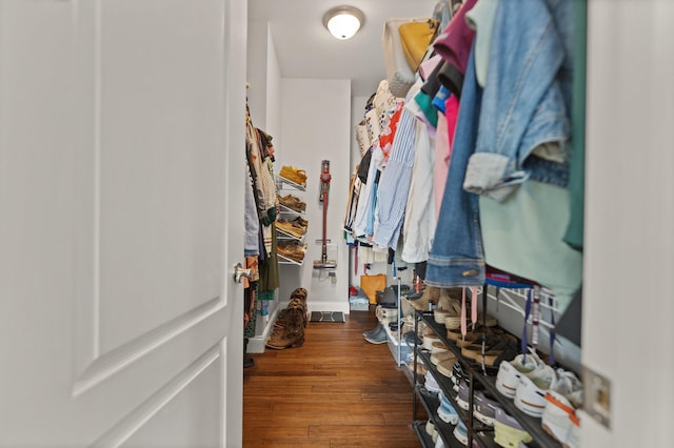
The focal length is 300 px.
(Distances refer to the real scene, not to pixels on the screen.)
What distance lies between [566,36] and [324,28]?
2.52 metres

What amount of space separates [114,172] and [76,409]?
35 centimetres

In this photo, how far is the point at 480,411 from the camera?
99 centimetres

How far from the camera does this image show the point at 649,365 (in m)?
0.26

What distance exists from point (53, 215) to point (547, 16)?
0.77m

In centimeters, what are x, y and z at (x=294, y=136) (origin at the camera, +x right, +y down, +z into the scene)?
(-48, -100, 338)

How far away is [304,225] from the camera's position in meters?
3.05

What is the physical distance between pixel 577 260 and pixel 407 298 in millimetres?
1388

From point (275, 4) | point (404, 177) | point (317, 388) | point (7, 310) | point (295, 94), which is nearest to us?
point (7, 310)

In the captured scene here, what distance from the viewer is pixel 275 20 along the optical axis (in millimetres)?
2443

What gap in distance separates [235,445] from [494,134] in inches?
45.5

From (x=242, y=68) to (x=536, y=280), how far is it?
40.5 inches

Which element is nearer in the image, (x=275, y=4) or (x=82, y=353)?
(x=82, y=353)

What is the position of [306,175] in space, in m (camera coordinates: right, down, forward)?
(-0.34, -0.56, 3.39)

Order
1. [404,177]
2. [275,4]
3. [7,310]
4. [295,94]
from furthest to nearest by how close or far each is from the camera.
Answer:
[295,94], [275,4], [404,177], [7,310]

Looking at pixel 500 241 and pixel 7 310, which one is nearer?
pixel 7 310

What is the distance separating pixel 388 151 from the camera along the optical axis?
4.26 ft

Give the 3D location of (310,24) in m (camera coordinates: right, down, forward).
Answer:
(-0.22, -1.66, 2.48)

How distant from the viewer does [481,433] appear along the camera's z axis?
1.00 meters

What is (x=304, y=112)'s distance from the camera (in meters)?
3.38

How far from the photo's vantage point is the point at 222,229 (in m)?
0.87

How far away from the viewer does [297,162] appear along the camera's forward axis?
3.40m

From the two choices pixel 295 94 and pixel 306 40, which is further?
pixel 295 94
